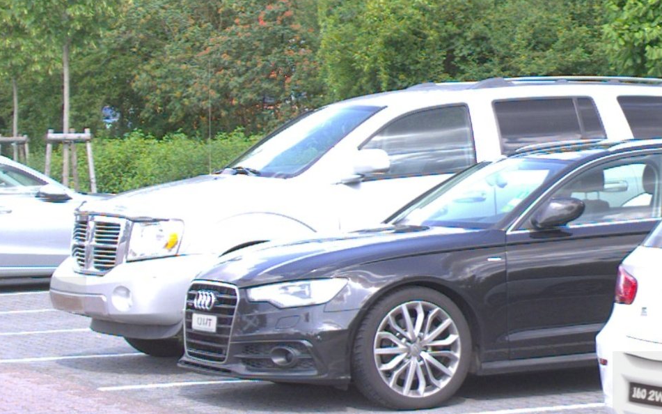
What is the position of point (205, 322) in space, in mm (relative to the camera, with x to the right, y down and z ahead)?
(-715, 657, 13698)

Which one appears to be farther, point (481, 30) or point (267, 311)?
point (481, 30)

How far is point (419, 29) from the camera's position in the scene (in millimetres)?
31420

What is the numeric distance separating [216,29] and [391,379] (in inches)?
1083

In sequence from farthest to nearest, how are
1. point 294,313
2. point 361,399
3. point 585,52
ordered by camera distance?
point 585,52, point 361,399, point 294,313

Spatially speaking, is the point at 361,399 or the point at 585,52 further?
the point at 585,52

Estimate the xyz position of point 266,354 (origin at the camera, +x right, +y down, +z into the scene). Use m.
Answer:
(-0.36, 0.80, 13.15)

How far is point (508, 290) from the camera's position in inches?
519

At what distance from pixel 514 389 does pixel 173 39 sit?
90.2 feet

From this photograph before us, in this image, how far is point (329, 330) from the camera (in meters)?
12.9

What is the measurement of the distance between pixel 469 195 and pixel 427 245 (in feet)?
4.96

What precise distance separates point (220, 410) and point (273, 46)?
975 inches

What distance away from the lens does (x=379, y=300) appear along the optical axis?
1285cm

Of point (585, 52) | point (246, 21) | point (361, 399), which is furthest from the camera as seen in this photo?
point (246, 21)

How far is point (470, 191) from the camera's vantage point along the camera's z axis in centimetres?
1487

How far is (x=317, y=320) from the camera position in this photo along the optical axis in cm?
1284

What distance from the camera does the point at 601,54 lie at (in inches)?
1191

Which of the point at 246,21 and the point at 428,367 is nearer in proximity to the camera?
the point at 428,367

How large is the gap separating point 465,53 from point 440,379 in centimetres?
1943

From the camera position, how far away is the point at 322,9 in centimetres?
3887

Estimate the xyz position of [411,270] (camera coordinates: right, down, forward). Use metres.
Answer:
(0.43, 0.34, 12.97)

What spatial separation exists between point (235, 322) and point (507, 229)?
161cm

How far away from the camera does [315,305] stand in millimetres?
12979
